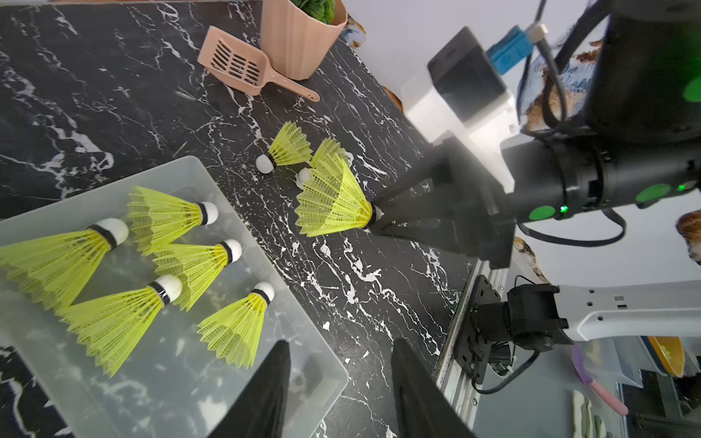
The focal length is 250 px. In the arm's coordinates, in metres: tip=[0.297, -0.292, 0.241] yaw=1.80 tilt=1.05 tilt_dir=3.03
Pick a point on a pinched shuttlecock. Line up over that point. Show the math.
Pinched shuttlecock: pixel (52, 265)
Spot straight below the gripper: (244, 353)
Gap right in the picture ~ -0.154 m
Gap up in the picture ~ 0.056 m
Picture right, in the arm's axes = (cos(yaw), sin(yaw)) = (cos(1.80), sin(1.80)) = (-0.227, 0.974)
Picture up, in the arm's axes = (-sin(yaw), cos(yaw)) = (-0.974, -0.227)
Move = gap right * picture right + gap up * picture up = -0.154 * (-0.227, 0.974) + 0.056 * (-0.974, -0.227) = (-0.020, -0.163) m
Goal = tip + move = (0.297, -0.292) + (-0.020, -0.163) = (0.277, -0.455) m
Length of the move = sqrt((-0.020)**2 + (-0.163)**2) = 0.164 m
Lined up before moving (within 0.02 m)? 0.164 >= 0.02, so no
